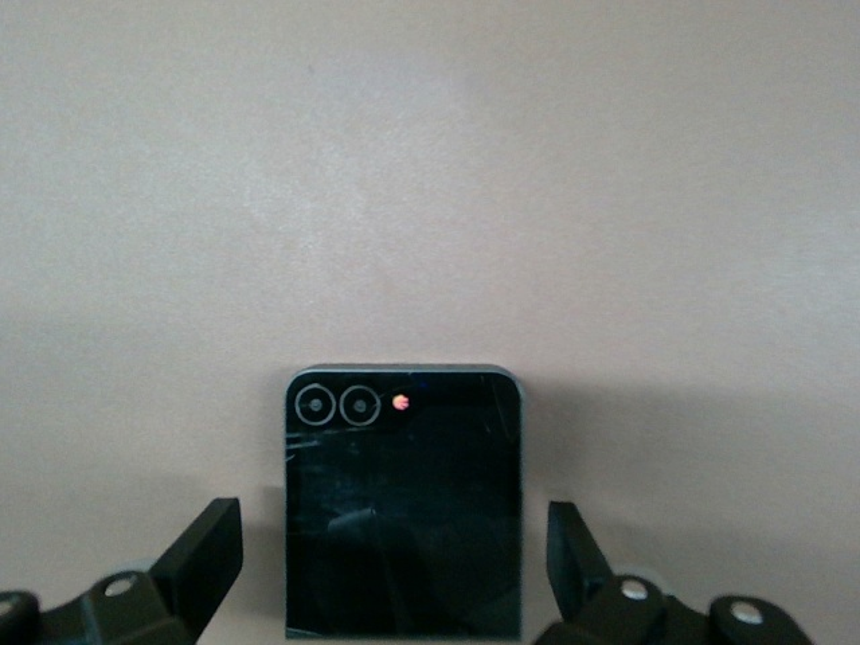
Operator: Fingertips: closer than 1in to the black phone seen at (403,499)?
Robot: yes
